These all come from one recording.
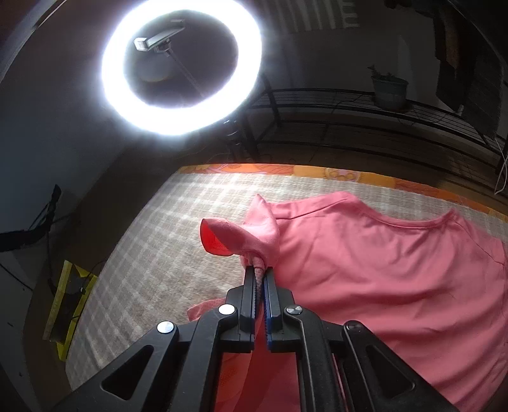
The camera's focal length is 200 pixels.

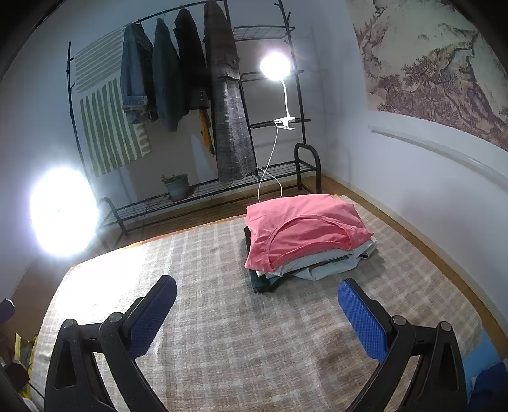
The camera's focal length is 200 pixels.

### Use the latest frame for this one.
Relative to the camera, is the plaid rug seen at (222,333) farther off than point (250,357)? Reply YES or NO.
YES.

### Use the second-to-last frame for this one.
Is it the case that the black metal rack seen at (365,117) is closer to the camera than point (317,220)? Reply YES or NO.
NO.

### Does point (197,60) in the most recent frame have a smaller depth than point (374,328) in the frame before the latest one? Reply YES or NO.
NO.

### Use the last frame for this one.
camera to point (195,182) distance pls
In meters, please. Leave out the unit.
1.488

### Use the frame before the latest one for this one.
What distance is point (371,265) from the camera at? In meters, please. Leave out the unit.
0.163

